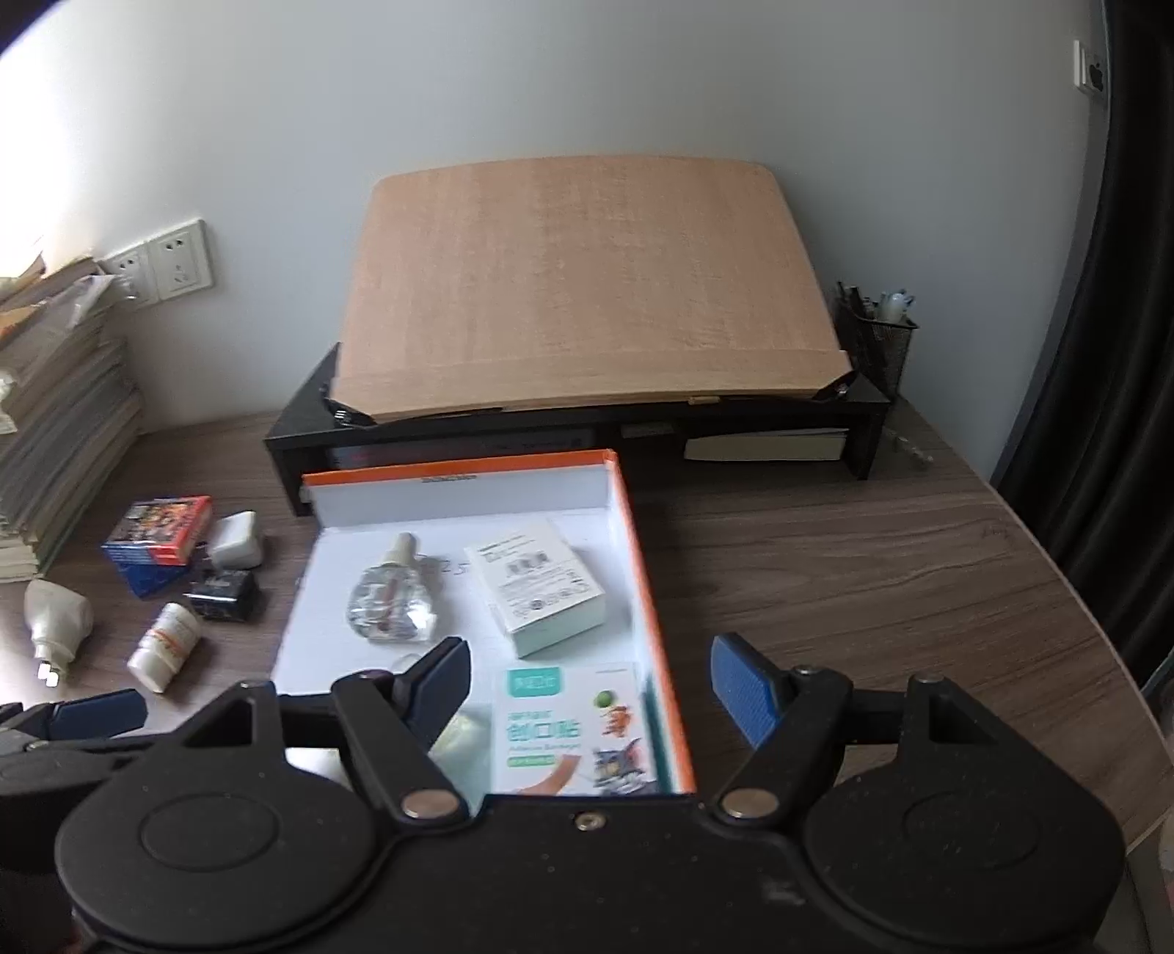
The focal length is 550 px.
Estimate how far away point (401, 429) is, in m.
0.353
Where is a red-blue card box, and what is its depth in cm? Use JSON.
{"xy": [158, 533], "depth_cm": 31.1}
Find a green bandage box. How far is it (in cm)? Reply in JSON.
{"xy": [573, 727], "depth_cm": 23.1}
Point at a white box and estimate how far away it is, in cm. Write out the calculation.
Position in the image: (540, 591)
Edges: (490, 607), (583, 562)
Span in the image = sqrt((583 - 490)**2 + (607 - 562)**2) = 103 px
Physical span ~ 6.0 cm
Distance from the camera = focal length * physical span / span in the image = 550 * 6.0 / 103 = 32.0 cm
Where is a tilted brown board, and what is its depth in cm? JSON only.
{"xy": [580, 294], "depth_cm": 38.9}
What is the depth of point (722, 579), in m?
0.345
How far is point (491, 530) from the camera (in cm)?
37.9
